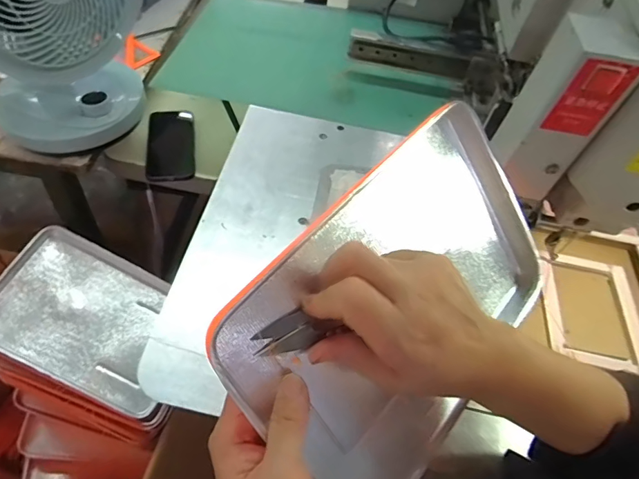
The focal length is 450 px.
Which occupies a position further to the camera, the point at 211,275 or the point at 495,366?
the point at 211,275

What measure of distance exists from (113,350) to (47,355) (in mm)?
81

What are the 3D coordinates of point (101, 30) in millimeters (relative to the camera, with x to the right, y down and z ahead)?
(-260, -250, 510)

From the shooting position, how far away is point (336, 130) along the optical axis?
0.587 meters

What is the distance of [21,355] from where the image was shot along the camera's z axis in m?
0.526

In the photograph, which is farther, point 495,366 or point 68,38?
point 68,38

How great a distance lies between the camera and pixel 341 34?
696mm

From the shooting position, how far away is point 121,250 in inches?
35.24

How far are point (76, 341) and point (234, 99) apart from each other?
425 mm

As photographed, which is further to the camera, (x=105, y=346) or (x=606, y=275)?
(x=105, y=346)

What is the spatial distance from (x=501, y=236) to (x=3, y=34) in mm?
512

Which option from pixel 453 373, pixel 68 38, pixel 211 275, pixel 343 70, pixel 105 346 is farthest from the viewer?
pixel 343 70

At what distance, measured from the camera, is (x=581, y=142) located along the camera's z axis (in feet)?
1.098

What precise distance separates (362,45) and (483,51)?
16.0cm

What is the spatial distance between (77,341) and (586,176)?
595mm

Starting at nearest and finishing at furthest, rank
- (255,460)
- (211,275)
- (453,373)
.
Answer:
(255,460) → (453,373) → (211,275)

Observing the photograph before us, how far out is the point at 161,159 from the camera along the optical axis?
2.427 ft

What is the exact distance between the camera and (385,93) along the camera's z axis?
2.075 ft

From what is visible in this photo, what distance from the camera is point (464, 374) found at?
269 mm

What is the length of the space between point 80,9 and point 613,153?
53.3cm

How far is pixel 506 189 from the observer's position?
36.9 centimetres

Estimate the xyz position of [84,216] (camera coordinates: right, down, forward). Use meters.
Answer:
(-0.366, -0.036, 0.665)

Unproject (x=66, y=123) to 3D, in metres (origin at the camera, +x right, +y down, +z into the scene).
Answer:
(-0.322, -0.147, 0.542)
